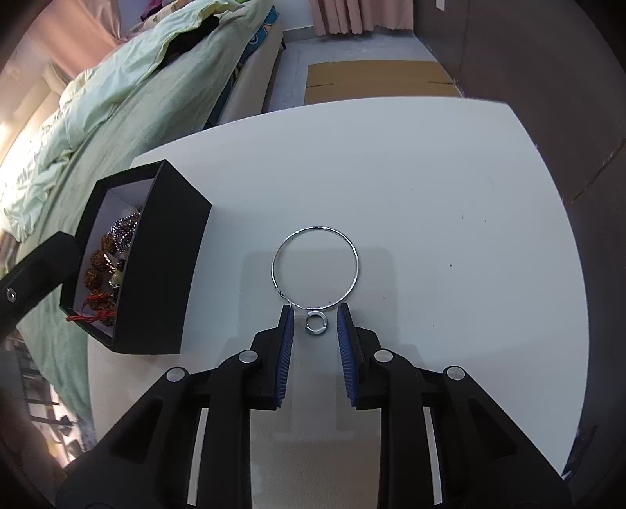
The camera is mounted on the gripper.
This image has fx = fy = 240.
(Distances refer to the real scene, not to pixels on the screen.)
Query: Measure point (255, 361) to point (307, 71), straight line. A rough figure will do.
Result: 128 cm
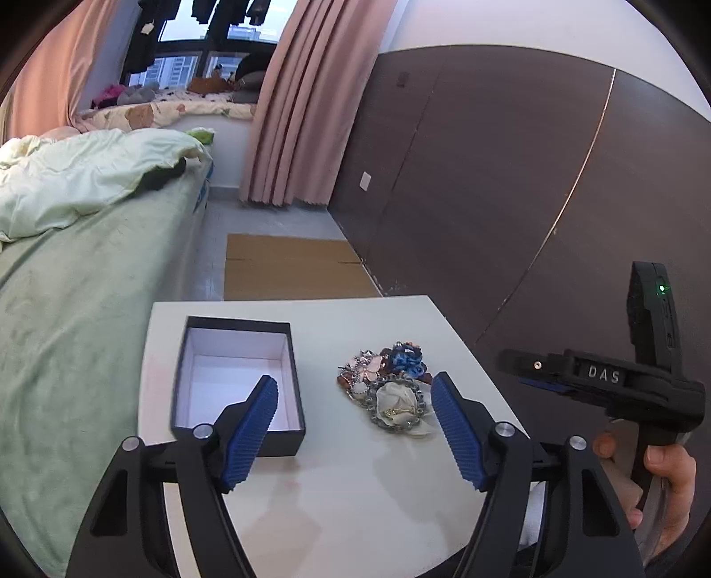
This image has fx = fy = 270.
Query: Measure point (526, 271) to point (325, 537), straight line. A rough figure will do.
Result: 73 cm
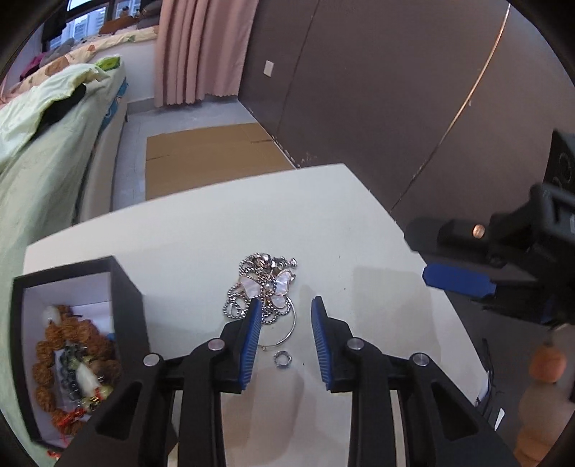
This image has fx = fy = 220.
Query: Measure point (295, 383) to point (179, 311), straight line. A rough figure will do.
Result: 10 cm
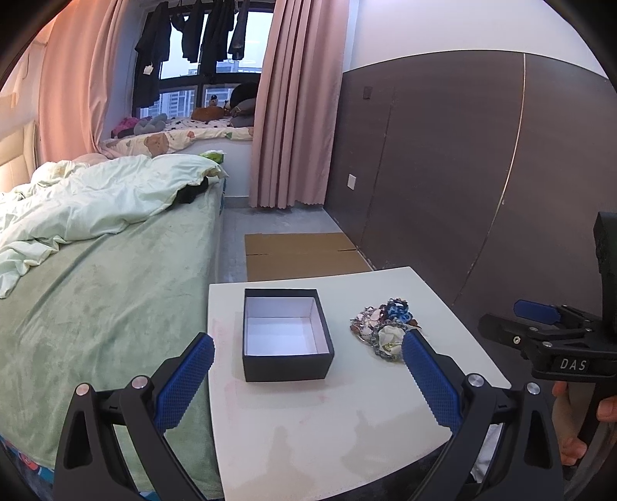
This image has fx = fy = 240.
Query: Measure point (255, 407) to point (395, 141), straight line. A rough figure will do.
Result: 122 cm
